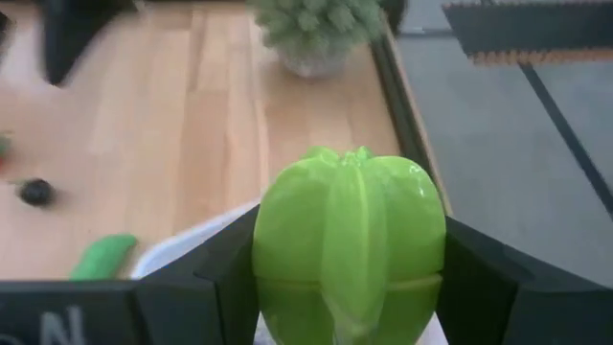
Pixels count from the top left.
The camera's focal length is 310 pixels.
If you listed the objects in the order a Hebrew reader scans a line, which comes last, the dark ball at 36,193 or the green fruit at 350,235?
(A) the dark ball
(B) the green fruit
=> (A)
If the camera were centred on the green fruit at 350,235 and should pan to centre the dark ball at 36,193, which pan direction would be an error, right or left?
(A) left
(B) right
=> (B)
